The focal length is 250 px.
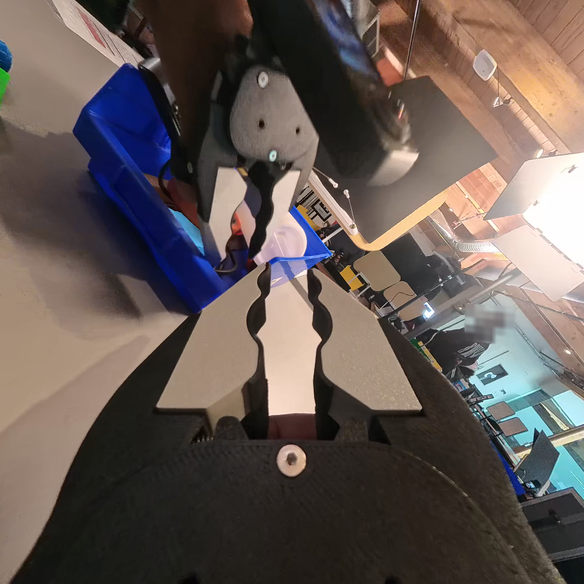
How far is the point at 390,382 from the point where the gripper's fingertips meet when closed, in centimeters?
9.6

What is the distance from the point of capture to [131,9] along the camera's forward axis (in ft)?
4.834

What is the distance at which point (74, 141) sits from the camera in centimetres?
25.3

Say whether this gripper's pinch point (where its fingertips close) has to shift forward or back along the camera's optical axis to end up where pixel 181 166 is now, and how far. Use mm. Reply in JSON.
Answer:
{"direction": "forward", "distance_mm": 30}

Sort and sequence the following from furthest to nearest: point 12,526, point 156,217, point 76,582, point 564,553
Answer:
point 564,553 → point 156,217 → point 12,526 → point 76,582

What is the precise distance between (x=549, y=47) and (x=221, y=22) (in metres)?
4.044

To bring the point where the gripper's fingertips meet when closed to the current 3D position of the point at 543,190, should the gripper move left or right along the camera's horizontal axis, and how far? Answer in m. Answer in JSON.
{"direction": "right", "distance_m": 0.469}

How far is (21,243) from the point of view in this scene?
0.509ft

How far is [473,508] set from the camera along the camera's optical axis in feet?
0.147

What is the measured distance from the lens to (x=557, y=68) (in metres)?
2.380

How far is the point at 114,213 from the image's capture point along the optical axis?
9.19 inches

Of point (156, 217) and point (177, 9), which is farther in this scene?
point (156, 217)

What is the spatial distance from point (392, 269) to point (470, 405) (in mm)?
3115

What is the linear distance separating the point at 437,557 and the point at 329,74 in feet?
0.480

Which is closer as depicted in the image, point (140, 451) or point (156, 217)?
point (140, 451)

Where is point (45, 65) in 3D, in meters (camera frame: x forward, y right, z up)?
(0.295, -0.296, 0.273)

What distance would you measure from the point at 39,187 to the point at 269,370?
25.4 cm

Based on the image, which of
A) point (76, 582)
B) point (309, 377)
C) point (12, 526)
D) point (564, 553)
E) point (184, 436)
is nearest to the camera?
point (76, 582)

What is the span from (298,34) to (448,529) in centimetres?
16.6

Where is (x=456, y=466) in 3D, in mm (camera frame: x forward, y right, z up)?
(54, 36, -38)

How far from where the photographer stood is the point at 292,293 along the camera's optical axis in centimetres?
47.4

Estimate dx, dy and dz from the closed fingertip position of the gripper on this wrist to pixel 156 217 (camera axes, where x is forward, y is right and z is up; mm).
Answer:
(53, -112, 47)

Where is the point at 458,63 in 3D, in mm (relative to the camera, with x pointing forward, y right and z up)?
(3460, 2347, 3223)

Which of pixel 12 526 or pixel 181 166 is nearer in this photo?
pixel 12 526

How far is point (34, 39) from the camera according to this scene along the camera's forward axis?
31.2 cm

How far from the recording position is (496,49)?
8.166ft
